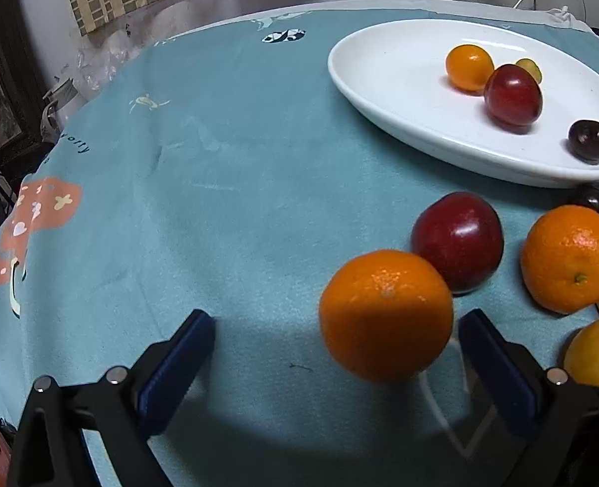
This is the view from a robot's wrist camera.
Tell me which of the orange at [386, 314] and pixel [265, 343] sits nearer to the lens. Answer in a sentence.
It's the orange at [386, 314].
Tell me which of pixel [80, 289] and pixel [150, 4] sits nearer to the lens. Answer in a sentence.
It's pixel [80, 289].
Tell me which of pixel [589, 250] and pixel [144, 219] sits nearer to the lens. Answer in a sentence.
It's pixel [589, 250].
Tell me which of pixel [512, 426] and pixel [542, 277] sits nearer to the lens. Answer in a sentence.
It's pixel [512, 426].
